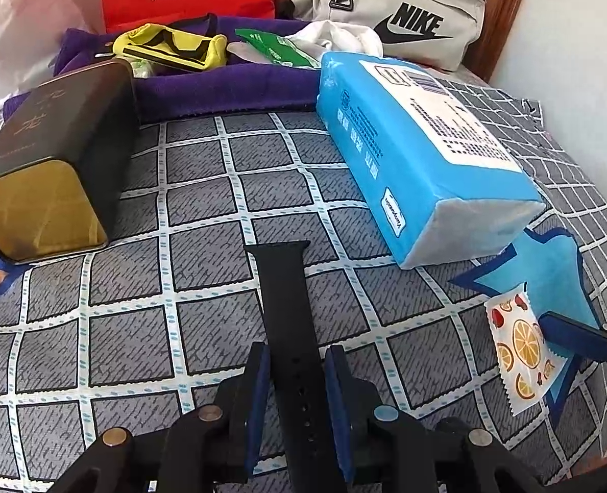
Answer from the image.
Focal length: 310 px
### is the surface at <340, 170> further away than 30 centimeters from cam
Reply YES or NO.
NO

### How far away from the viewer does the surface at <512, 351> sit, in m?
Around 0.133 meters

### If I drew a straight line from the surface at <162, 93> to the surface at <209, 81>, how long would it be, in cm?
Around 3.5 centimeters

